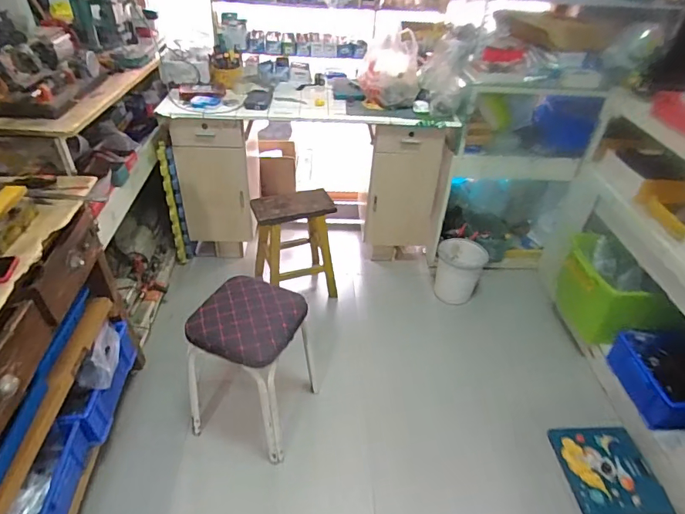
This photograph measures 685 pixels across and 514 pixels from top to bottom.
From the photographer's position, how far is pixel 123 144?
63.54 inches

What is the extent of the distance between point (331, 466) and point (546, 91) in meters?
1.674

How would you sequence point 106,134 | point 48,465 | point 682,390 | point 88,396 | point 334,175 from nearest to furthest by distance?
point 48,465, point 88,396, point 682,390, point 106,134, point 334,175

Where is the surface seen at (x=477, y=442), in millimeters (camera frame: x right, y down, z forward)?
(445, 613, 1455)

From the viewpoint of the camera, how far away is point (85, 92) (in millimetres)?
1252

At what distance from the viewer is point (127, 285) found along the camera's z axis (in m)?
1.664

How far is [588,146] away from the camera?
5.719 feet

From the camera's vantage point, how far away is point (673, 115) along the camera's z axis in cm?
134.3

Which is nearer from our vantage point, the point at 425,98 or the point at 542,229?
the point at 425,98

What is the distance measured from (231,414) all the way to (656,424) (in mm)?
1364

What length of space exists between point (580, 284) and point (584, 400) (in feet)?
1.437

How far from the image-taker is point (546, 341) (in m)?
1.849

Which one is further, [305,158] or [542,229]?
[305,158]

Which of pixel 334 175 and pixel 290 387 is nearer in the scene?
pixel 290 387

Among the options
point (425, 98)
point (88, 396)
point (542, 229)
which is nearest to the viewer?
point (88, 396)

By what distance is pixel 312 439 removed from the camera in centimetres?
144.7

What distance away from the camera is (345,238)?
2308 millimetres

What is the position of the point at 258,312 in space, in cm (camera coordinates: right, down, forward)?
(-23.1, 15.1, 120.6)

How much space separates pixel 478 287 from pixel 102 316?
1.526 m

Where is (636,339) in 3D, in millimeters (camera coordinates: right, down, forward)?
(1022, 286, 1533)

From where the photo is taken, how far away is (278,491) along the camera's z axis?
134.1 cm

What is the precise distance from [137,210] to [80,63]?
31.26 inches

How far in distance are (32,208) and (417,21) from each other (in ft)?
5.387
